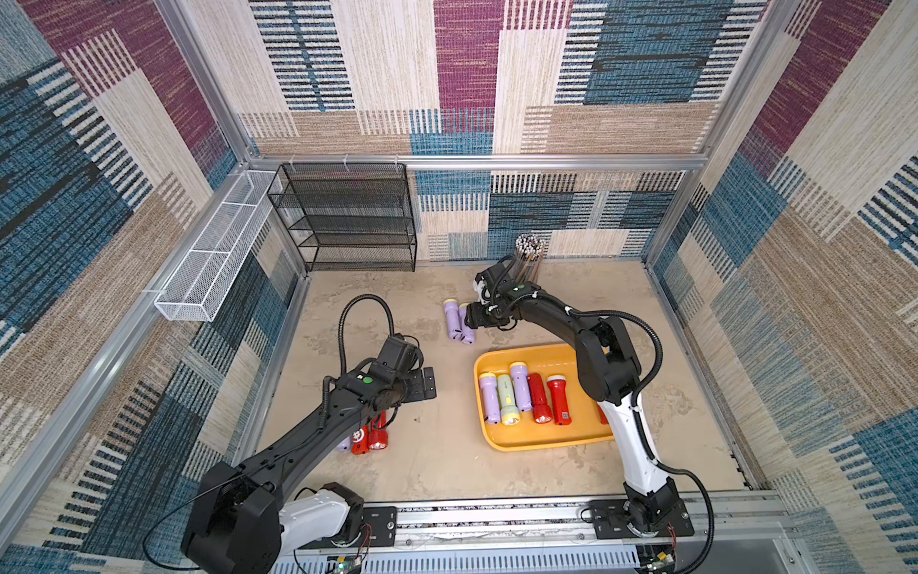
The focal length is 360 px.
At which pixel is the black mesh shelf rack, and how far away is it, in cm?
(340, 214), 111.0 cm
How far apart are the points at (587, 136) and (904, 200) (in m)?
0.585
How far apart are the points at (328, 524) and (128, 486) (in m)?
0.347
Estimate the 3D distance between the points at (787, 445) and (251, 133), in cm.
140.4
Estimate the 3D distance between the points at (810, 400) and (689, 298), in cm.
42.0
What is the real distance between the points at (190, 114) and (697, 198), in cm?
126.1
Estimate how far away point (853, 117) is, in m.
0.604
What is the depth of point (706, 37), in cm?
76.0
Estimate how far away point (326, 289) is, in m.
1.166
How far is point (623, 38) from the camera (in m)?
0.757
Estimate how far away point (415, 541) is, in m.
0.741
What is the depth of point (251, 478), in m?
0.424
